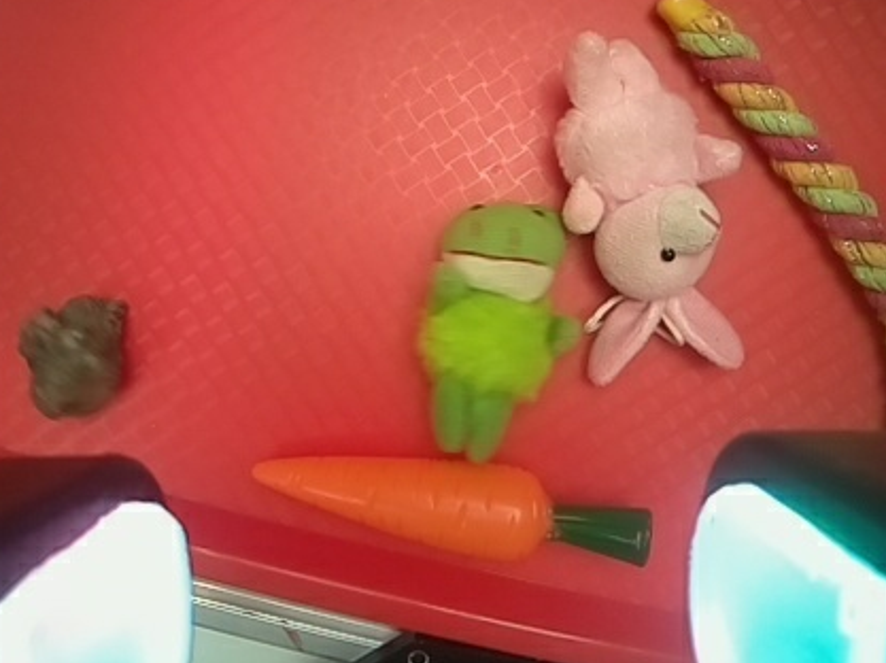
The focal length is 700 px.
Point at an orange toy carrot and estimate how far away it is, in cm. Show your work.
Location: (489, 511)
Endpoints: (255, 477), (650, 534)
Apparent span = √((650 - 255)² + (534 - 477)²) = 399 px
Physical span ≈ 12.7 cm
Distance = focal length × physical span / apparent span = 700 × 12.7 / 399 = 22.3 cm
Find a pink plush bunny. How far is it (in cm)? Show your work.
Location: (636, 156)
Endpoints: (639, 49), (667, 336)
Apparent span = √((667 - 639)² + (336 - 49)²) = 288 px
Physical span ≈ 9.1 cm
Distance = focal length × physical span / apparent span = 700 × 9.1 / 288 = 22.1 cm
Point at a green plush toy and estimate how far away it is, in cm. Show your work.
Location: (493, 336)
Endpoints: (478, 206), (511, 412)
Apparent span = √((511 - 478)² + (412 - 206)²) = 209 px
Physical span ≈ 6.4 cm
Distance = focal length × physical span / apparent span = 700 × 6.4 / 209 = 21.4 cm
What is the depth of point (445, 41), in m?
0.235
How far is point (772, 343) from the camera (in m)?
0.227
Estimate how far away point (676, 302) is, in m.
0.218
